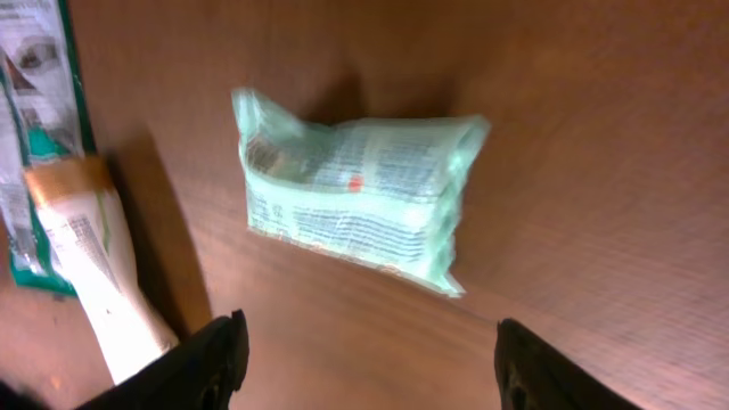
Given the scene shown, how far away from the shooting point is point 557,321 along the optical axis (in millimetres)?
170

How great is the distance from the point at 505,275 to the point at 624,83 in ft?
0.305

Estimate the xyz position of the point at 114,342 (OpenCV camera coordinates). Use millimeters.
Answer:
(-182, 102, 270)

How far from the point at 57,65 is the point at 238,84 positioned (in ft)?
0.522

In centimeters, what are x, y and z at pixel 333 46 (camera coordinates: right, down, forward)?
(-1.4, -7.9, 18.4)

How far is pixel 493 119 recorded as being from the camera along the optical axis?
0.530ft

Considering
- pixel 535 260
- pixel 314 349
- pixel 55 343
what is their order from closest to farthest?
pixel 535 260 < pixel 314 349 < pixel 55 343

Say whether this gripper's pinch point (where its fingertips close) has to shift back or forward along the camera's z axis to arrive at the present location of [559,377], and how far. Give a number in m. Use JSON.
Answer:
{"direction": "back", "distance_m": 0.030}

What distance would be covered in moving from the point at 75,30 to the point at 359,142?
246mm

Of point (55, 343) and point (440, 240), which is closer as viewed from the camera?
point (440, 240)

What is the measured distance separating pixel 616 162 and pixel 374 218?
10.0 cm

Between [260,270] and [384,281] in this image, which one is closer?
[384,281]

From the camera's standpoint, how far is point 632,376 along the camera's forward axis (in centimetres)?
16.2

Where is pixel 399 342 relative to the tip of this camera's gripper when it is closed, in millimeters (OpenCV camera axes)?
(22, 43, 113)

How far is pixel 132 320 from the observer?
0.259m

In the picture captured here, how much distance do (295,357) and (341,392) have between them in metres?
0.037

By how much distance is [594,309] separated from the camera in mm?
162

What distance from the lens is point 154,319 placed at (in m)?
0.265

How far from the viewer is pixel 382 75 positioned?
0.178m

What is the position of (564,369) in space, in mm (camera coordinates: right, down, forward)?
(37, 30, 67)

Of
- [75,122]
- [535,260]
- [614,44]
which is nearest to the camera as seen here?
[614,44]

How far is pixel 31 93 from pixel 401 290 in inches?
11.94

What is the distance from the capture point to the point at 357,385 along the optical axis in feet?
0.749

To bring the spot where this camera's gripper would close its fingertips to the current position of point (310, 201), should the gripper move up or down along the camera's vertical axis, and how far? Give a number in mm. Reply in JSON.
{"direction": "up", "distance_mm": 36}

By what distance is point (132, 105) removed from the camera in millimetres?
254

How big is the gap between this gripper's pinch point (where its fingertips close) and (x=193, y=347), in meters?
0.040

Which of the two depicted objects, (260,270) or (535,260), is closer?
(535,260)
